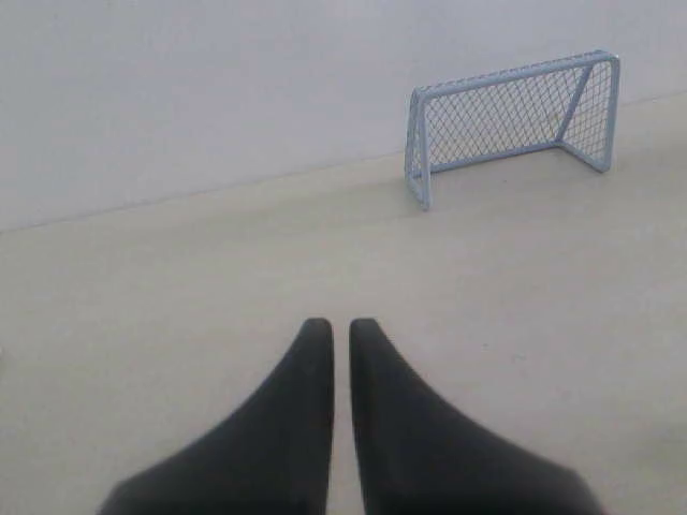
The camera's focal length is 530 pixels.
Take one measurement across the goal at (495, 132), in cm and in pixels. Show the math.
Real span: about 22.1 cm
Edge pixels: (405, 152), (617, 107)
Apparent span = sqrt((617 - 405)^2 + (152 - 107)^2) = 217 px
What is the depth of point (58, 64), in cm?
58.5
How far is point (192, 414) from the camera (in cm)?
36.6
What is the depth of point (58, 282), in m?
0.547
